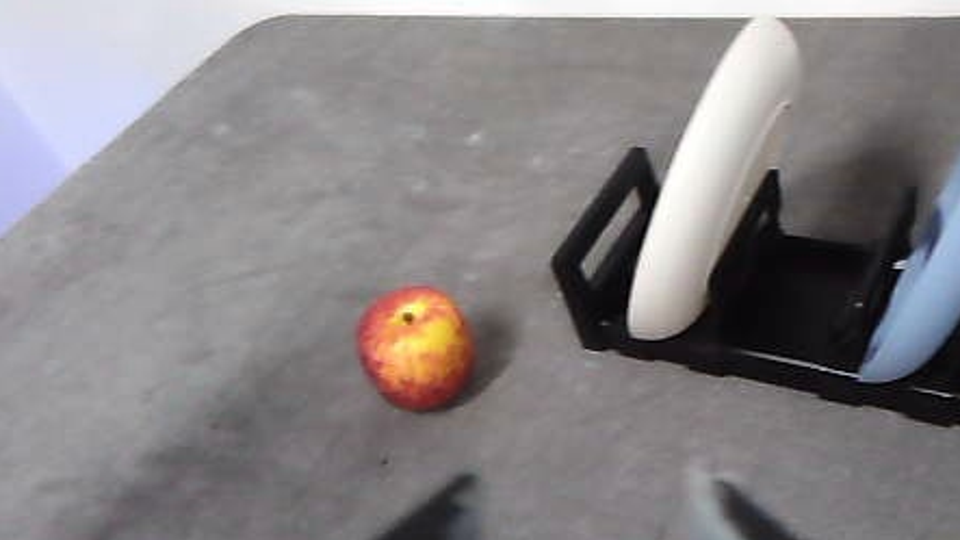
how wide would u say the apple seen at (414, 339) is 6.7 cm, roughly.
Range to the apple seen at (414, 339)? Roughly 59.2 cm from the viewpoint.
